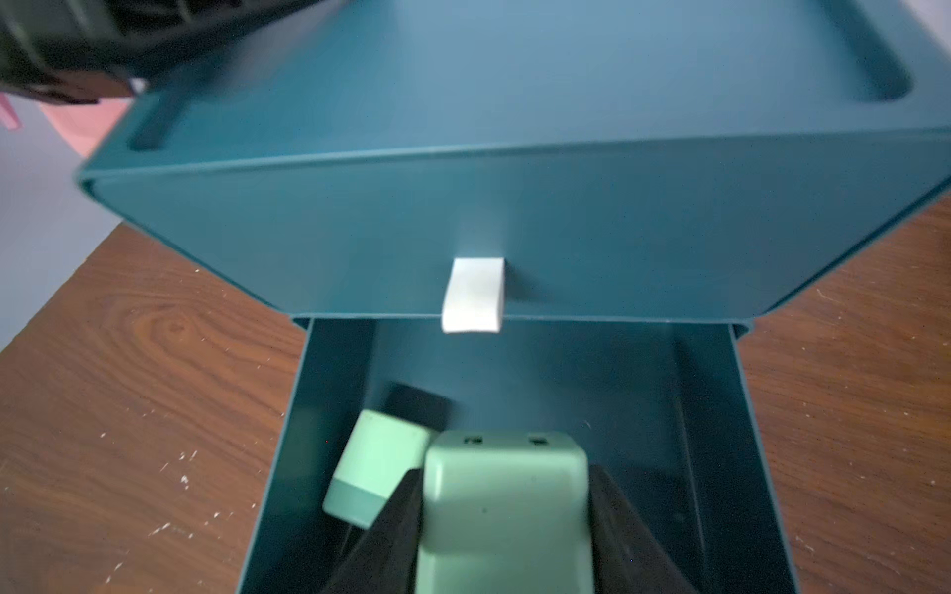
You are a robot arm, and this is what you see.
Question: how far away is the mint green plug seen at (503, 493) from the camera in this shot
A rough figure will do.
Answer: 8 cm

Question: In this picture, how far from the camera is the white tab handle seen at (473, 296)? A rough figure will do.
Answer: 9 cm

